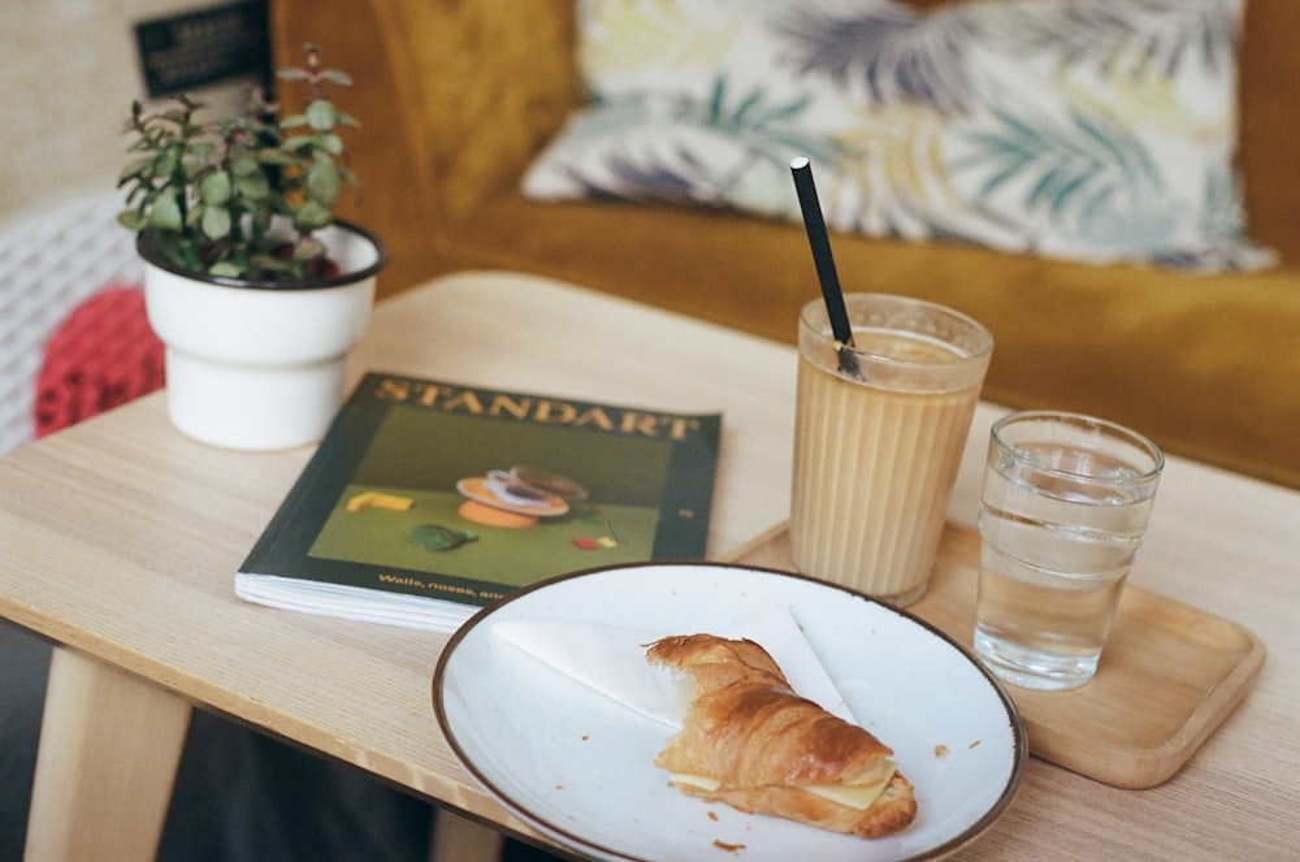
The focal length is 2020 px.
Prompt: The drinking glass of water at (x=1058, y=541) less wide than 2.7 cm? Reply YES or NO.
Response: NO

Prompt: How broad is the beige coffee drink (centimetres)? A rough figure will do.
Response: Best guess: 7 cm.

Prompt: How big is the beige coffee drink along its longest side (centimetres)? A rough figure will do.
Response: Around 12 cm, longest side.

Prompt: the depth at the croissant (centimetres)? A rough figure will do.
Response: It's 69 cm away.

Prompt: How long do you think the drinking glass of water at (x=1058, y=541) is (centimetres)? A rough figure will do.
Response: About 11 cm.

